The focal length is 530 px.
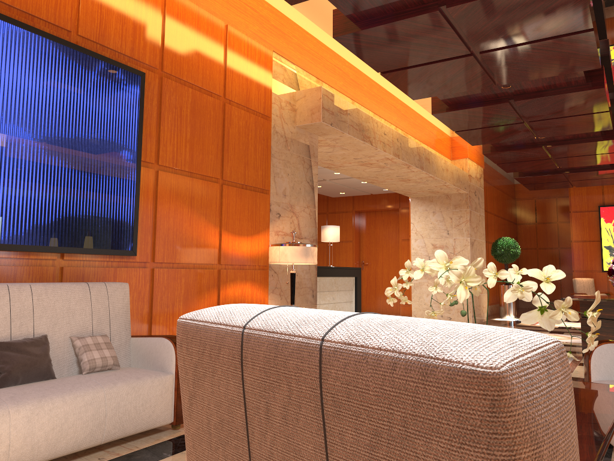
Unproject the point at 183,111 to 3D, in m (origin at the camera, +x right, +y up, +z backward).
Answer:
(-1.08, 0.85, -4.65)

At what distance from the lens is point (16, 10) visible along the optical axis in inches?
136

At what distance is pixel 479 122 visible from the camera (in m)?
7.93

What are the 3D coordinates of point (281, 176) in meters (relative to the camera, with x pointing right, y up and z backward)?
(-0.29, 0.37, -5.96)

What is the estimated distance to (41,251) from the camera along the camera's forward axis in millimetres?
3407

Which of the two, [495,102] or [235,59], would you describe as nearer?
[235,59]

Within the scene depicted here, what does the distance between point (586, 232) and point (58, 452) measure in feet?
47.4

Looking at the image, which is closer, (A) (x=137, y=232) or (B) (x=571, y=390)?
(B) (x=571, y=390)

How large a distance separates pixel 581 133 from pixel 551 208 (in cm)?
853

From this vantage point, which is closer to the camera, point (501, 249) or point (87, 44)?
point (87, 44)

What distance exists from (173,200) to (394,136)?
4.34m

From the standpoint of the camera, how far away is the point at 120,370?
10.9ft

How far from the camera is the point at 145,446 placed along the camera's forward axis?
3104mm

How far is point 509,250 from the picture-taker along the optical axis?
12.7 m

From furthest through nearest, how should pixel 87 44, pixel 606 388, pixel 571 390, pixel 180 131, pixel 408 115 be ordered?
pixel 408 115 > pixel 180 131 > pixel 87 44 > pixel 606 388 > pixel 571 390

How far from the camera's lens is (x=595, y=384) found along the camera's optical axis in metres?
2.57

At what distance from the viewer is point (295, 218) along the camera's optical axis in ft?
20.2

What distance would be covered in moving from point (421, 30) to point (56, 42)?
315cm

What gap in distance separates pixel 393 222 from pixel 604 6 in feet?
26.9

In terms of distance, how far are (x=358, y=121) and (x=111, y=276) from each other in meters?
4.01

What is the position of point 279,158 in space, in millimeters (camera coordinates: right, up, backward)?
(-305, 564, -5949)

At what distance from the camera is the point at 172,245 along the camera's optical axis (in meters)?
4.45

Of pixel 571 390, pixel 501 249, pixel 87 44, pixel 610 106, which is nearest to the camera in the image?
pixel 571 390
